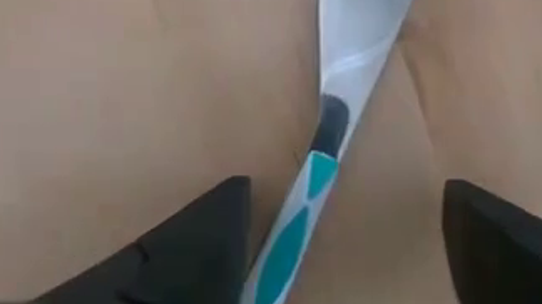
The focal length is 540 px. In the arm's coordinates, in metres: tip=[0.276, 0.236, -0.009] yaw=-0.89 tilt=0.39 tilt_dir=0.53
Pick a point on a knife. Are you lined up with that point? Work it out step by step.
Knife: at (337, 119)
Where the gripper would land: (357, 195)
Error right in the image: about -0.004 m
Error up in the image: about 0.015 m
Image right, in the arm's axes = (cos(yaw), sin(yaw)) = (cos(-0.89), sin(-0.89)) = (0.629, -0.777)
Image up, in the arm's axes = (-sin(yaw), cos(yaw)) = (0.777, 0.629)
Move = error right * image right + error up * image up = -0.004 * (0.629, -0.777) + 0.015 * (0.777, 0.629) = (0.009, 0.013) m
Target = tip + move = (0.276, 0.236) + (0.009, 0.013) = (0.285, 0.249) m
Distance to move = sqrt(0.009^2 + 0.013^2) = 0.016 m
Lined up (within 0.02 m)? 0.016 < 0.02, so yes
